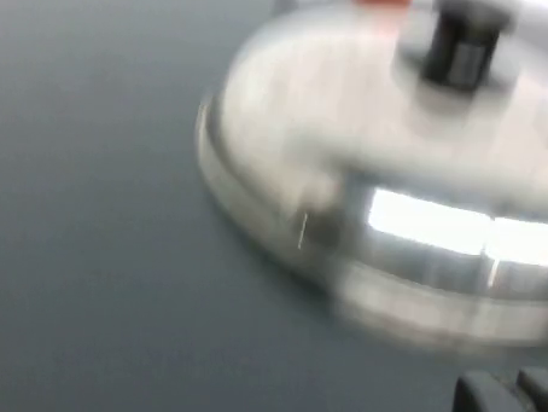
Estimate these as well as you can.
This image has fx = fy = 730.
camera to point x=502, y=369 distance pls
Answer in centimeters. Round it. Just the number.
28
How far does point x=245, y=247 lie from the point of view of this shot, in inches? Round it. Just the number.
12
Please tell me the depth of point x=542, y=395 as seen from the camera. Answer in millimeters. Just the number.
101
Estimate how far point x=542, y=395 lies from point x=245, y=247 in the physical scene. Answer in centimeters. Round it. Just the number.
21
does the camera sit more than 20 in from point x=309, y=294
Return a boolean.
false
